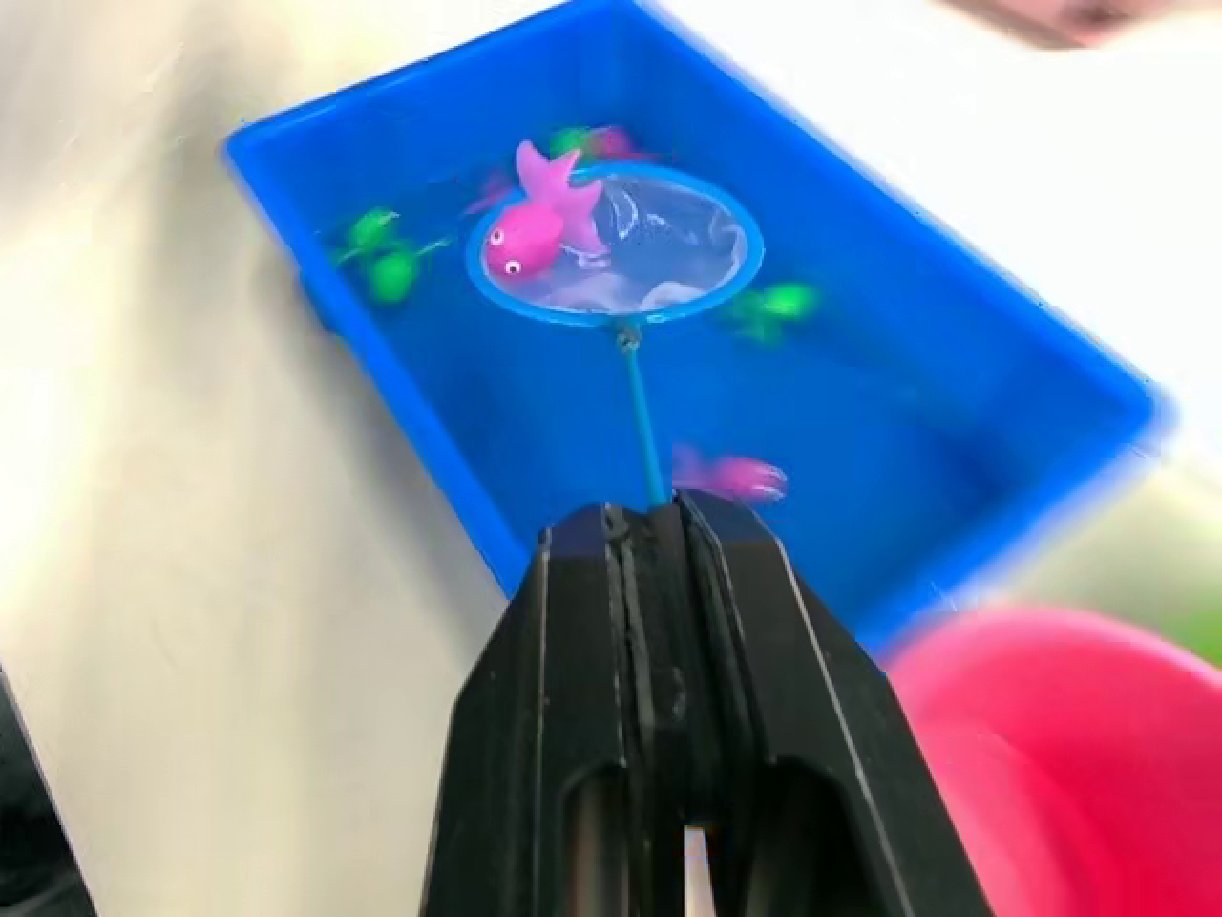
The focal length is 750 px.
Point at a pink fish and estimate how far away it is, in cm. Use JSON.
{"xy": [745, 478], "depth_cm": 25.4}
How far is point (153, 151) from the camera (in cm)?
39.5
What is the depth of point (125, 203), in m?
0.372
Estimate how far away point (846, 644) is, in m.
0.064
